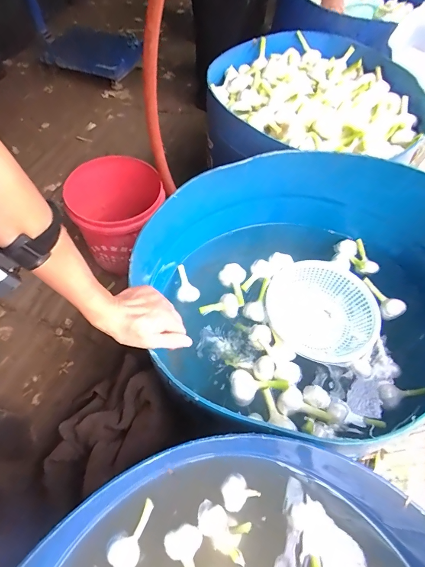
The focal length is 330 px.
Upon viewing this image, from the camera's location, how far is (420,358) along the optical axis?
747mm

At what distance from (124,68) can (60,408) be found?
4.875 ft

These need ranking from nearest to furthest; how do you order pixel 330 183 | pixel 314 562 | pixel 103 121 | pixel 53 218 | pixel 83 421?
pixel 53 218 < pixel 314 562 < pixel 83 421 < pixel 330 183 < pixel 103 121

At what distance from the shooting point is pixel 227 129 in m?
0.796

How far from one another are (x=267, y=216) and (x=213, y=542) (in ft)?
2.150

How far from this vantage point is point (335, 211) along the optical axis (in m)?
0.792

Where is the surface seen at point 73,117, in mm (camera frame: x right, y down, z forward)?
(-601, -718, 1443)

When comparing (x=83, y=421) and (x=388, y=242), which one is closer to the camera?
(x=83, y=421)

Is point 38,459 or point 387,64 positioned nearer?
point 38,459

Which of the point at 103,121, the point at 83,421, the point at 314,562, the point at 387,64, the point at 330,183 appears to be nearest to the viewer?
the point at 314,562

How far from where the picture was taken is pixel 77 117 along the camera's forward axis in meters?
1.441

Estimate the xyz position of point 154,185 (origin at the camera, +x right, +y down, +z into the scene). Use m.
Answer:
(-0.157, -0.266, 0.903)

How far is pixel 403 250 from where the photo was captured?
0.749 meters

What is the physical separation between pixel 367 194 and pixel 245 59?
60.5 centimetres

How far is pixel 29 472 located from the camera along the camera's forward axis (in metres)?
0.737

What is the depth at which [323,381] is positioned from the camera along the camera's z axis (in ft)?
2.174

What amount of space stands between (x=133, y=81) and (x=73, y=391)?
149.2cm

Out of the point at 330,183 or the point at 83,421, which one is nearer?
the point at 83,421

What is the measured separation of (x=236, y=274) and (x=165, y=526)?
0.491 m

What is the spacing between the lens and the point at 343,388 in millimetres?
647

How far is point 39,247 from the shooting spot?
0.336 metres

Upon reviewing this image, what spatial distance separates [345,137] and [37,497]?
3.485 feet

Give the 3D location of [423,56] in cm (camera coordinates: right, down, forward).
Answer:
(50.9, -54.6, 80.5)
